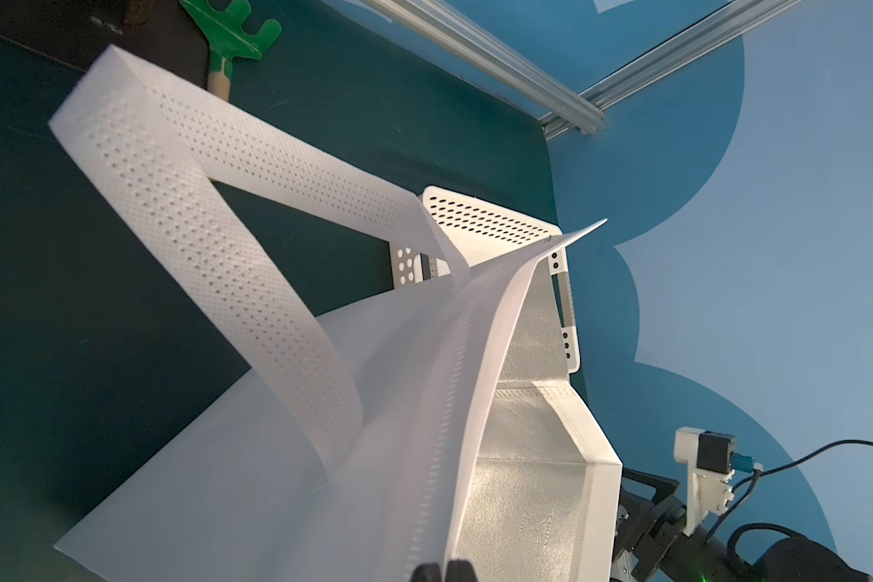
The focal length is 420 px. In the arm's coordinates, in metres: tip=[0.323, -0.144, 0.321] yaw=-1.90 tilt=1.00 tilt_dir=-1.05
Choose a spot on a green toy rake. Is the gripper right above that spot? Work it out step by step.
Green toy rake: pixel (230, 26)
Going straight down, the gripper lands at: (433, 556)
Error right in the picture ~ 0.010 m, after correcting for the viewing angle (in raw pixels, the point is left of the landing spot)
Error up in the picture ~ 0.352 m
Picture right, in the arm's axes = (cos(yaw), sin(yaw)) = (cos(-1.90), sin(-1.90)) = (-0.323, -0.946)
Picture up, in the arm's axes = (-sin(yaw), cos(yaw)) = (0.946, -0.323)
Move = error right * picture right + error up * picture up = 0.010 * (-0.323, -0.946) + 0.352 * (0.946, -0.323) = (0.330, -0.123) m
Target = tip + move = (0.323, -0.144) + (0.330, -0.123) = (0.653, -0.267) m
Distance to move = sqrt(0.330**2 + (-0.123)**2) = 0.352 m
Lined up (within 0.02 m)? 0.352 >= 0.02, so no
